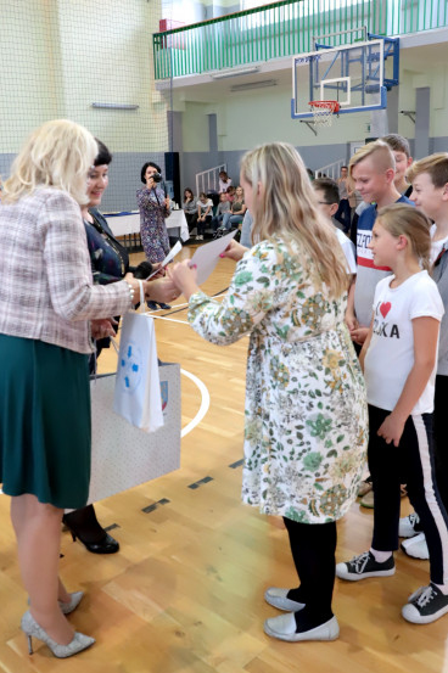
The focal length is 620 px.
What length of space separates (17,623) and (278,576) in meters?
0.89

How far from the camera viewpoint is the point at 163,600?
2140 millimetres

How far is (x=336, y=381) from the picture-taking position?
1.64 meters

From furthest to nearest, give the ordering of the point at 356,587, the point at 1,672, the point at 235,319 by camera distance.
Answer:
the point at 356,587 > the point at 1,672 > the point at 235,319

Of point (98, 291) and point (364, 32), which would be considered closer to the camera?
point (98, 291)

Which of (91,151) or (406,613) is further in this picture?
(406,613)

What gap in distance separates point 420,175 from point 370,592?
1.42 meters

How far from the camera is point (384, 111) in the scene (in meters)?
10.9

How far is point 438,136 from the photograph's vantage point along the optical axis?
12.6 metres

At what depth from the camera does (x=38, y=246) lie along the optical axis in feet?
4.99

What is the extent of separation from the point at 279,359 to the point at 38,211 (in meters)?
0.72

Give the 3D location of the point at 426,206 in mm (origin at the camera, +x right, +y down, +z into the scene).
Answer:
(693, -447, 2119)

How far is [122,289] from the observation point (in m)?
1.66

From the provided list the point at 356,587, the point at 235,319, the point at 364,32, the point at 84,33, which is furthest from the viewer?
the point at 84,33

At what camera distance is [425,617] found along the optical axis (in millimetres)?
1995

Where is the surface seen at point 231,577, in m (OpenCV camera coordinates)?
(0.03, 0.85, 2.26)

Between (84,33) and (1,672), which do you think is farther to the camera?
(84,33)

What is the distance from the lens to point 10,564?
2.36 m

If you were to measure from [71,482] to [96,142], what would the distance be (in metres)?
0.96

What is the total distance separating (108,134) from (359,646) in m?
12.3

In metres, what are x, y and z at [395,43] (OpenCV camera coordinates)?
(2.75, -4.72, 9.81)

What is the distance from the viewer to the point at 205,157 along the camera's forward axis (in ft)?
51.8

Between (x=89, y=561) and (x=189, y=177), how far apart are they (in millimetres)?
14385
